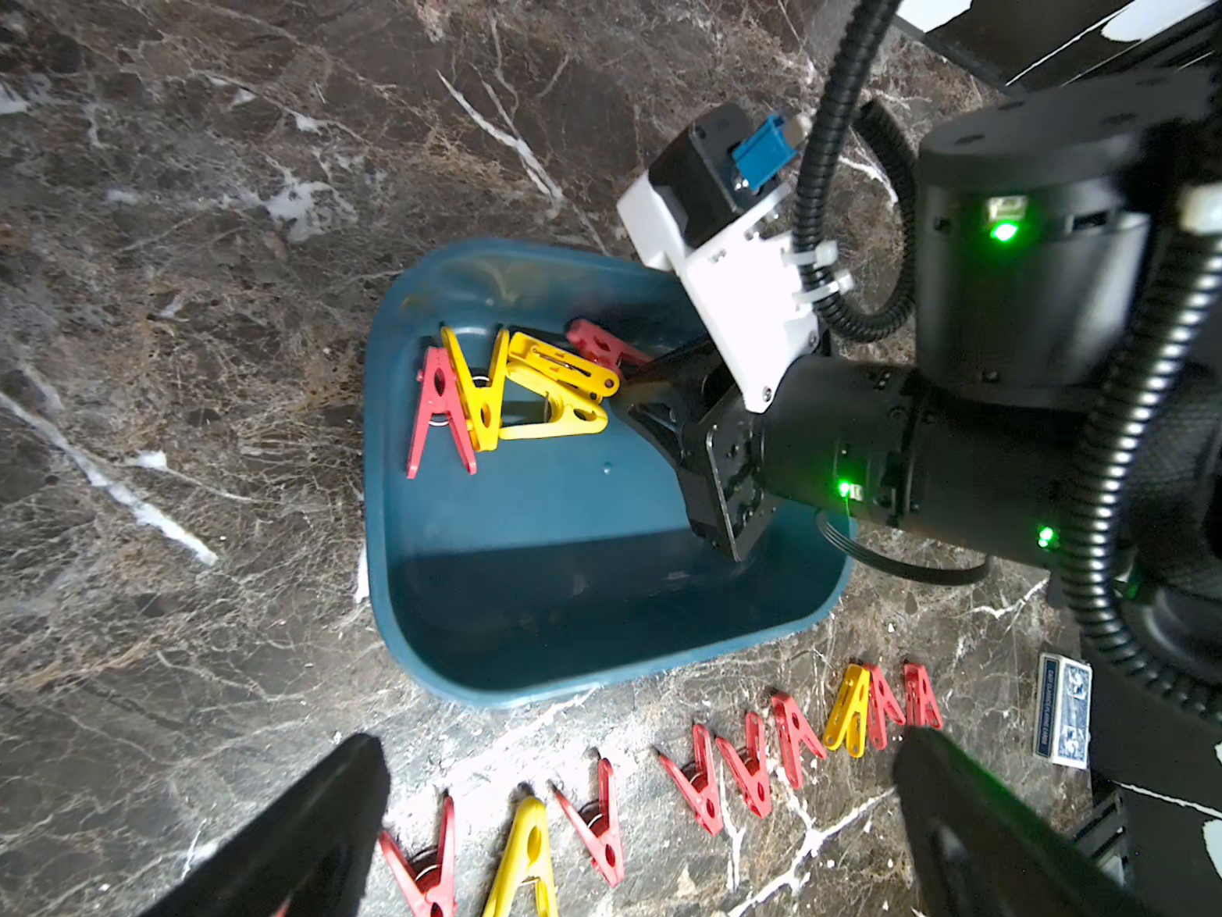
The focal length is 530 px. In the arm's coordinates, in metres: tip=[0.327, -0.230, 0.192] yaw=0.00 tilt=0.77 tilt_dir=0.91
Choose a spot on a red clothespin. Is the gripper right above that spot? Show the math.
Red clothespin: at (437, 379)
Where the gripper would land: (442, 612)
Error right in the picture: about -0.007 m
Error up in the picture: about 0.098 m
Picture right, in the arm's axes = (cos(yaw), sin(yaw)) = (cos(0.00), sin(0.00)) = (1.000, 0.000)
Picture up, in the arm's axes = (-sin(yaw), cos(yaw)) = (0.000, 1.000)
Move = error right * picture right + error up * picture up = -0.007 * (1.000, 0.000) + 0.098 * (0.000, 1.000) = (-0.007, 0.098) m
Goal = tip + move = (0.327, -0.230) + (-0.007, 0.098) = (0.320, -0.132) m
Distance to move = sqrt((-0.007)^2 + 0.098^2) = 0.098 m
Lined up (within 0.02 m)? 0.098 >= 0.02, so no
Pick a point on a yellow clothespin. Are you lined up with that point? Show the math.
Yellow clothespin: at (848, 717)
Where the gripper would land: (442, 612)
Error right in the picture: about 0.270 m
Error up in the picture: about -0.089 m
Picture right, in the arm's axes = (cos(yaw), sin(yaw)) = (cos(0.00), sin(0.00)) = (1.000, 0.000)
Picture up, in the arm's axes = (-sin(yaw), cos(yaw)) = (0.000, 1.000)
Move = error right * picture right + error up * picture up = 0.270 * (1.000, 0.000) + (-0.089) * (0.000, 1.000) = (0.270, -0.089) m
Goal = tip + move = (0.327, -0.230) + (0.270, -0.089) = (0.597, -0.319) m
Distance to move = sqrt(0.270^2 + (-0.089)^2) = 0.284 m
Lined up (within 0.02 m)? 0.284 >= 0.02, so no
